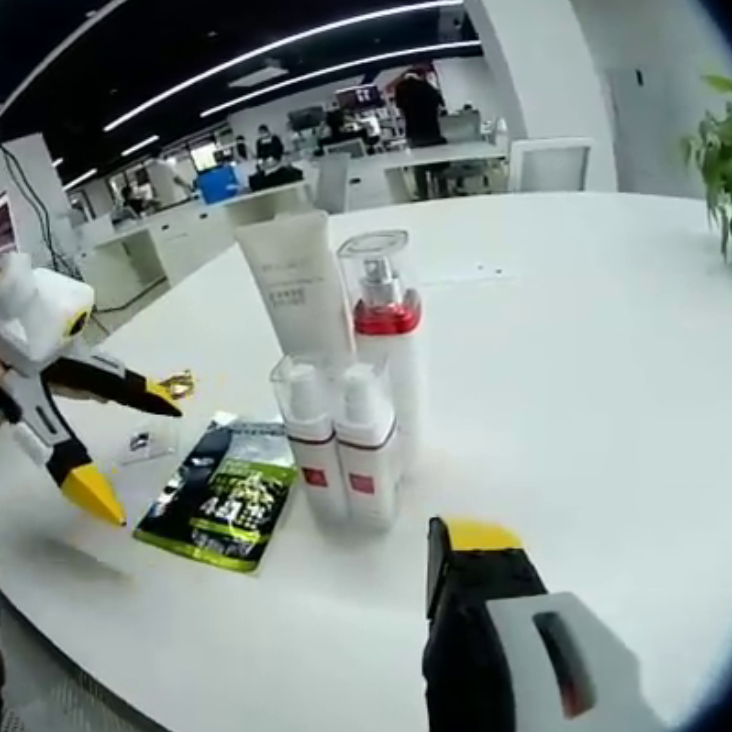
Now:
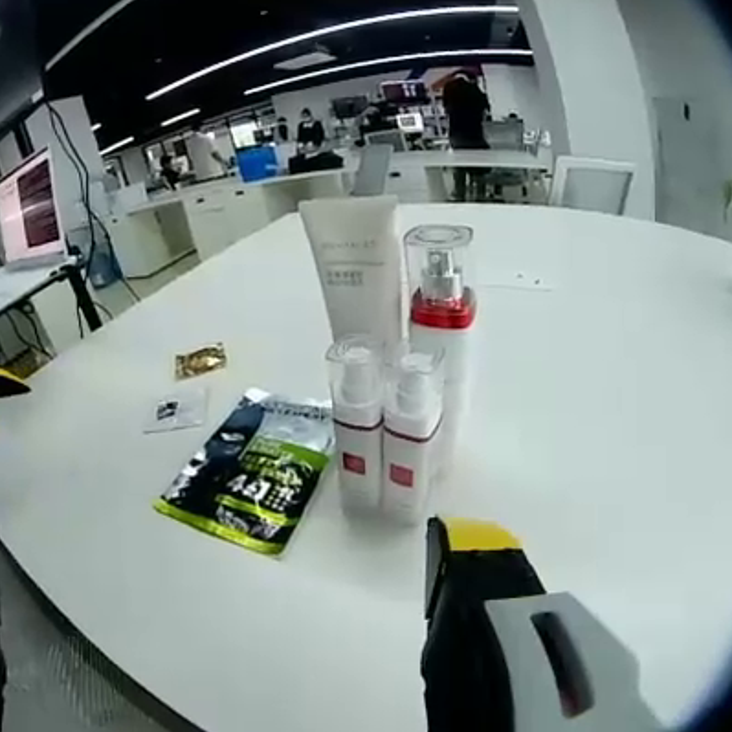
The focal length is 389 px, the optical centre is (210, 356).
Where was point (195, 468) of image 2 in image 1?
[169, 495]
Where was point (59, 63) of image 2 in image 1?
[11, 106]
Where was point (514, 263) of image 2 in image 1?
[475, 255]
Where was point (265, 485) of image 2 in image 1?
[236, 505]
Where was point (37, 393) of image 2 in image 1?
hidden
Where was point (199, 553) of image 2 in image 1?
[177, 576]
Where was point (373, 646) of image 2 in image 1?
[354, 652]
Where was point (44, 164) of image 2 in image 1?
[4, 207]
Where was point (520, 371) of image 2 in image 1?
[486, 363]
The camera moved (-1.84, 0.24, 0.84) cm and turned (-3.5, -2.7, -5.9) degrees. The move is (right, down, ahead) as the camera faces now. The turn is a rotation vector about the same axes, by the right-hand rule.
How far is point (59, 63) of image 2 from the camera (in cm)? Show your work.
Same point in image 1: (11, 106)
Lens distortion: too large to triangulate
Depth by eye ~ 316.7 cm
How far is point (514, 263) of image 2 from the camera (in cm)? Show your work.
Same point in image 1: (475, 255)
Lens distortion: too large to triangulate
Depth by eye ~ 46.7 cm
